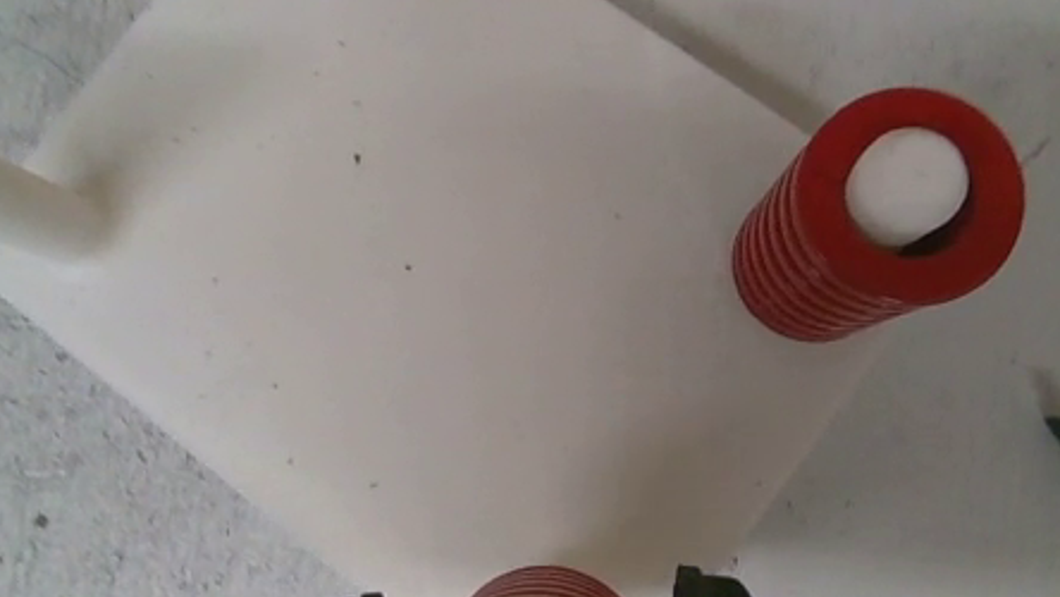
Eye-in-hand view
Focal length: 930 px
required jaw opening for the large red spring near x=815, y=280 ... 3 cm
